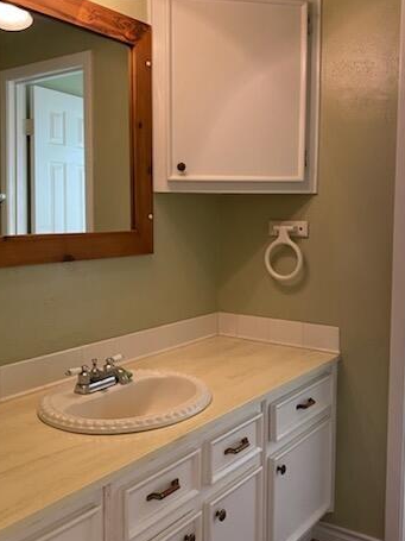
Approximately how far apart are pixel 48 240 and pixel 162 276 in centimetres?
59

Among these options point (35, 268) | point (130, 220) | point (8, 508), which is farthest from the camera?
point (130, 220)

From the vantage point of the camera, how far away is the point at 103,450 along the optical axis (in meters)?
1.31

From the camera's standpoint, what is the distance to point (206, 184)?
207 cm

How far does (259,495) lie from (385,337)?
2.51 feet

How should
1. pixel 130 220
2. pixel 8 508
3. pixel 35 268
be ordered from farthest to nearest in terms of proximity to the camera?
pixel 130 220 > pixel 35 268 > pixel 8 508

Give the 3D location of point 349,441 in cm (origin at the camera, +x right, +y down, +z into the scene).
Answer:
(60, 69, 224)

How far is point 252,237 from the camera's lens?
2401mm

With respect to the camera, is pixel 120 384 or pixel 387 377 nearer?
pixel 120 384

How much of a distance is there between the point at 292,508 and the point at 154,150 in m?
1.38

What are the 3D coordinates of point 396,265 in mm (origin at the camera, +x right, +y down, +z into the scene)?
(726, -18, 2040)

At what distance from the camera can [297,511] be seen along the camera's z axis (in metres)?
2.02

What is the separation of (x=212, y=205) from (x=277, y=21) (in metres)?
0.80

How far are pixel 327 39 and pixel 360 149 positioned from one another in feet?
1.50

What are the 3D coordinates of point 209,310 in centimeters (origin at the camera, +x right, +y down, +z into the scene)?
(3, 18, 248)

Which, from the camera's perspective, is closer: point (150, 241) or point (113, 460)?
point (113, 460)

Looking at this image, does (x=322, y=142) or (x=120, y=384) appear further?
(x=322, y=142)

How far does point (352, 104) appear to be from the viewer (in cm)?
209

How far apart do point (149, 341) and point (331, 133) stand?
3.57 ft

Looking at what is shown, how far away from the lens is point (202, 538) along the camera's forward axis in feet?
5.06

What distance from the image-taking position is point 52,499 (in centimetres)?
109

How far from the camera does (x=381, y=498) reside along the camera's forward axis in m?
2.19

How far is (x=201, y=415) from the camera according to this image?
1521 mm
